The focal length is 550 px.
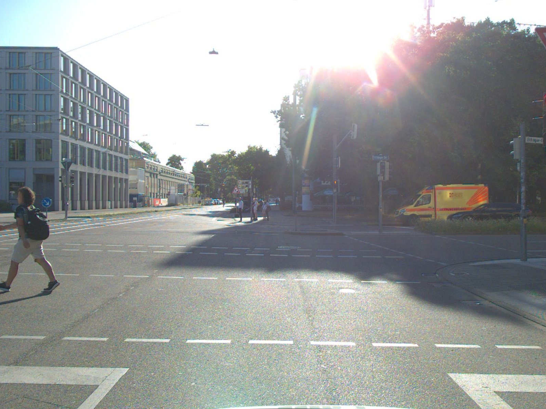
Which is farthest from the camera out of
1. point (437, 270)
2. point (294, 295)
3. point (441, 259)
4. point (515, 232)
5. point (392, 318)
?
point (515, 232)

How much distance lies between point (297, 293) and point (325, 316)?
75.3 inches

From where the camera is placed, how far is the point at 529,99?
1658 inches

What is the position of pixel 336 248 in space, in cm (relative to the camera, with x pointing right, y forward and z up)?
(213, 1840, -142)

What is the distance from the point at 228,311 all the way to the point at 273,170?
68.0 metres

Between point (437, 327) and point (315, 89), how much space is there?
42766 mm

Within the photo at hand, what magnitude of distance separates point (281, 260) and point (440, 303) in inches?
259

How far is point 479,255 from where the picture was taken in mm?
16445

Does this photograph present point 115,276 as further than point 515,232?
No

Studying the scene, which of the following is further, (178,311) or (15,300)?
(15,300)

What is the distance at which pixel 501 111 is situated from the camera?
138 ft

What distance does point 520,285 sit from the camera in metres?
10.3

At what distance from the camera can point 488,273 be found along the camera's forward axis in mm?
12040

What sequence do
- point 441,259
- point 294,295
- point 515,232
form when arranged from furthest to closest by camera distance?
point 515,232
point 441,259
point 294,295

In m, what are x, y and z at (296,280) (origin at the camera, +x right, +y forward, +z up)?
(0.48, 11.15, -1.47)

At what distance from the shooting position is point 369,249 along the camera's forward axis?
59.5 feet

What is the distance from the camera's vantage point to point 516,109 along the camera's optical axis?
1688 inches

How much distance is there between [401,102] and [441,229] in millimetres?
20385

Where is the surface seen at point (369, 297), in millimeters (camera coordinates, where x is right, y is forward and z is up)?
(1650, 9355, -1514)

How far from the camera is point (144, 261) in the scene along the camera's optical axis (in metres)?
14.0

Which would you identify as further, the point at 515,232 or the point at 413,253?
the point at 515,232

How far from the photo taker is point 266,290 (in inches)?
382

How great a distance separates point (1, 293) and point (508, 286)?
8838mm
